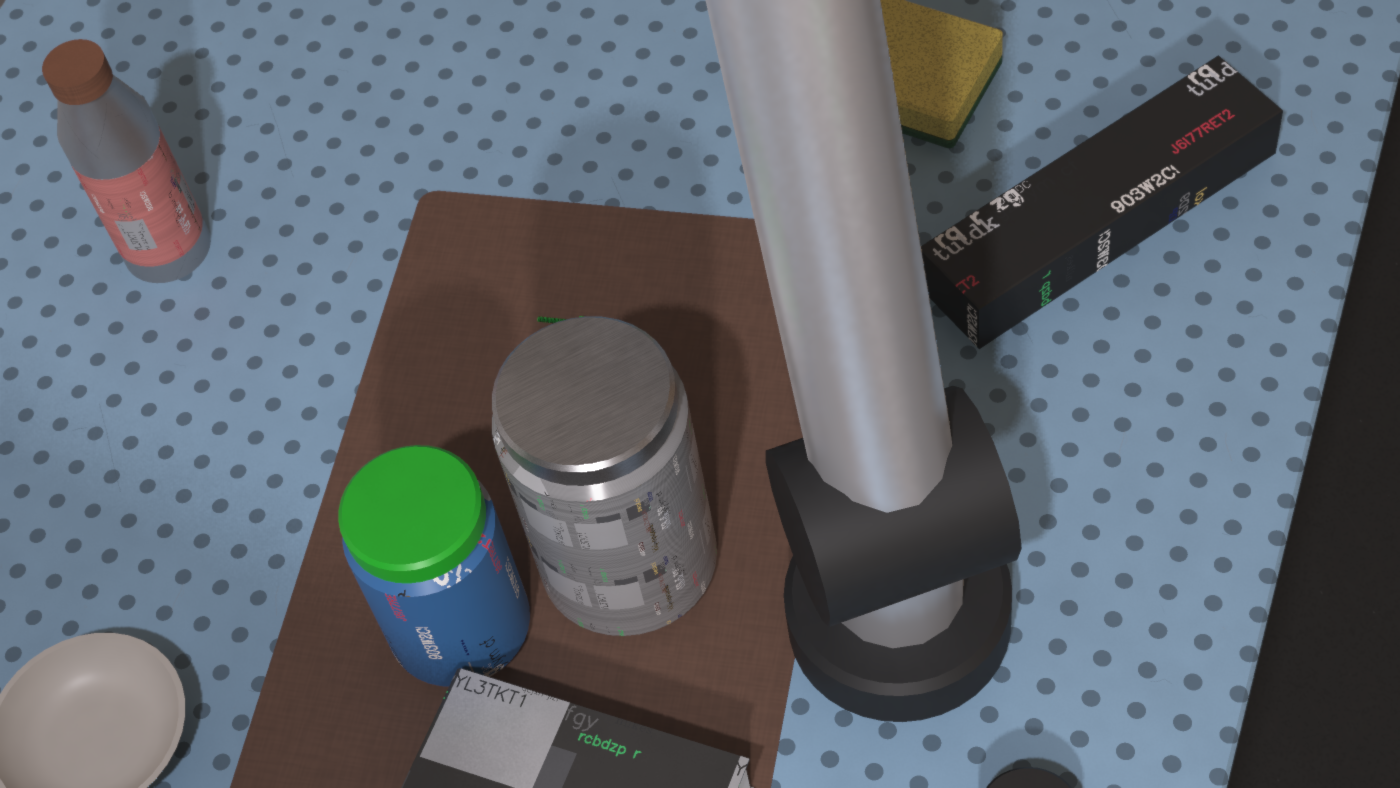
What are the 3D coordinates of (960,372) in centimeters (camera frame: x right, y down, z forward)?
(12.7, -1.0, 108.3)

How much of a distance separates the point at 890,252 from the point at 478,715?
0.303m

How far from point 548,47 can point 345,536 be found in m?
0.389

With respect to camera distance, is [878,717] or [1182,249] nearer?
[878,717]

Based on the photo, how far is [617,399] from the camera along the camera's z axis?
91.6 centimetres

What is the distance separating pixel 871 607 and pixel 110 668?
36.8cm

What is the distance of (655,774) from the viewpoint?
950 mm

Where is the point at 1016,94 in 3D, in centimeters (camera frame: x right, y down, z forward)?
(16.7, -15.8, 117.4)

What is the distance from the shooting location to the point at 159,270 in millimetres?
1156

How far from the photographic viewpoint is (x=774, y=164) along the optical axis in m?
0.780

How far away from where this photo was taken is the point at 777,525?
104.7 cm

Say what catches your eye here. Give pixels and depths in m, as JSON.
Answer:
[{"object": "bottle", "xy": [125, 165], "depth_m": 1.088}, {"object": "bowl", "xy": [90, 715], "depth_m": 1.027}]

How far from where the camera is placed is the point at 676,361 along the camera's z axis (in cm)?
110.4

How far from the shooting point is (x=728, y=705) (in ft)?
3.280

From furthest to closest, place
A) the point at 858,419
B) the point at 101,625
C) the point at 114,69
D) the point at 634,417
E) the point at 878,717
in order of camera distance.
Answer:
the point at 114,69, the point at 101,625, the point at 878,717, the point at 634,417, the point at 858,419

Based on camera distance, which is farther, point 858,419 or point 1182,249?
point 1182,249

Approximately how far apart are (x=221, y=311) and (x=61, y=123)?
0.131m

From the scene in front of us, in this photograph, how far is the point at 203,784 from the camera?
1.006 m
